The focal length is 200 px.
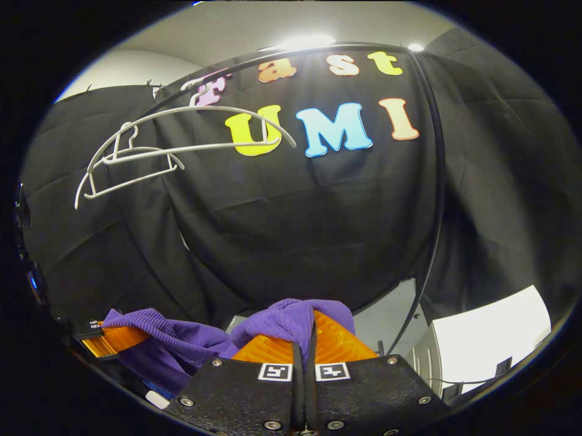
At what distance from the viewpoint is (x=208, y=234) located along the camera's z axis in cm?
109.2

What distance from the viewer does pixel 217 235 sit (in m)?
1.086

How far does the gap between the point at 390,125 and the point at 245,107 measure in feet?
2.669

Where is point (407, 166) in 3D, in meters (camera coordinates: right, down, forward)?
(0.622, -0.323, 0.879)

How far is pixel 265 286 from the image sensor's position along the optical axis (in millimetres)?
1127

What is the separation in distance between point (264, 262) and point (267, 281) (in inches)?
5.95

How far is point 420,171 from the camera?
89.0 centimetres

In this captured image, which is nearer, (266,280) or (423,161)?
(423,161)

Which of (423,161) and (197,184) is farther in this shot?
(197,184)

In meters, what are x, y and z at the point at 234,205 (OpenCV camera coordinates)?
(-0.314, -0.078, 1.041)

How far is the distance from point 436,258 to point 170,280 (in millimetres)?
1612

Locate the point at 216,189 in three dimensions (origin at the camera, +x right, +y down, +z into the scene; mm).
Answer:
(-424, -185, 1033)

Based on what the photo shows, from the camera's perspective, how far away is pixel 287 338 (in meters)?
0.096

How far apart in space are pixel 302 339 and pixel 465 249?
3.660ft

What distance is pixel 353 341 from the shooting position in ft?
0.284

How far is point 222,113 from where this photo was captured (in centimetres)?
95.3

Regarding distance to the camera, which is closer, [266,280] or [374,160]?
[374,160]

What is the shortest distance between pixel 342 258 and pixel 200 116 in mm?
1290

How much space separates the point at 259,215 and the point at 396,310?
3.444 ft

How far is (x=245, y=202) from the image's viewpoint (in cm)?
103.1

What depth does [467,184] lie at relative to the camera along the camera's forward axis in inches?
23.94
